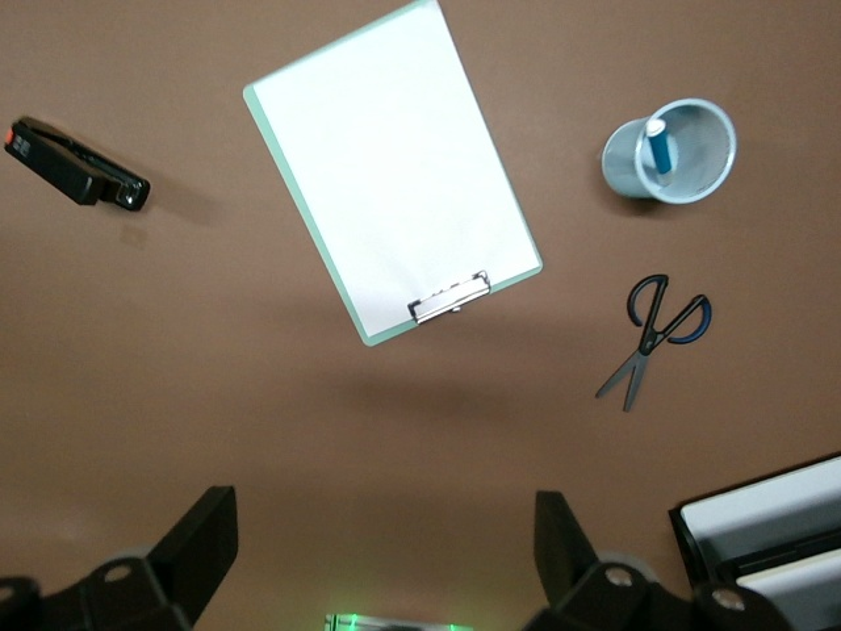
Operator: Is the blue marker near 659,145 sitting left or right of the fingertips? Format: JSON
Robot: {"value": "right"}
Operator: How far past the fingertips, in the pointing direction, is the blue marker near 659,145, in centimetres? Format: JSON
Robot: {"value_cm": 32.8}
